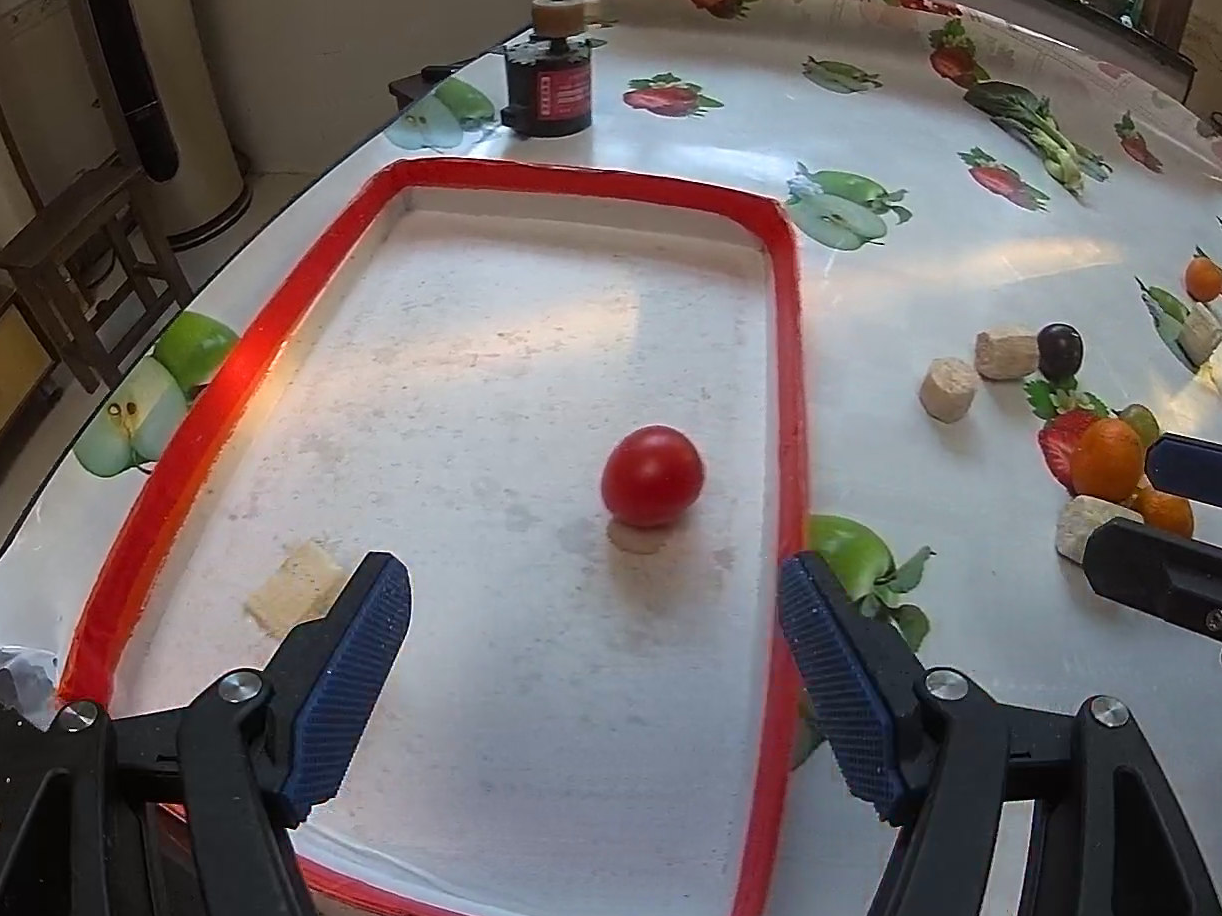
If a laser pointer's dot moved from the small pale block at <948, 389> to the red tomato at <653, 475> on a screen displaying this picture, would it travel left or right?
Left
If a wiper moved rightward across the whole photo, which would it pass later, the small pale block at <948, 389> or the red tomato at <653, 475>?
The small pale block
